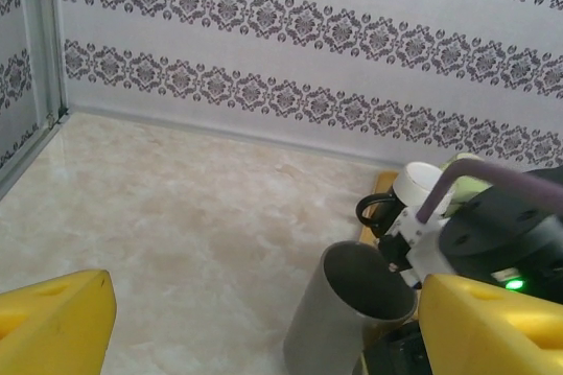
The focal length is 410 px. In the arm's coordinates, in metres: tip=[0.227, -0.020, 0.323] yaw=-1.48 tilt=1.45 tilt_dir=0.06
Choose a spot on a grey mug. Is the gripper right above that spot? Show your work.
Grey mug: at (347, 311)
Where the gripper would land: below the image
Offset right in the image ~ 0.093 m
Offset up in the image ~ 0.121 m
Image right, in the arm's axes = (cos(yaw), sin(yaw)) = (cos(-1.48), sin(-1.48)) = (0.091, -0.996)
Image up, in the arm's axes = (-sin(yaw), cos(yaw)) = (0.996, 0.091)
Move = offset right * image right + offset up * image up = 0.093 * (0.091, -0.996) + 0.121 * (0.996, 0.091) = (0.129, -0.082) m
Goal = tip + move = (0.227, -0.020) + (0.129, -0.082) = (0.356, -0.102) m
Distance to move = sqrt(0.129**2 + (-0.082)**2) = 0.153 m
Lined up (within 0.02 m)? 0.153 >= 0.02, so no
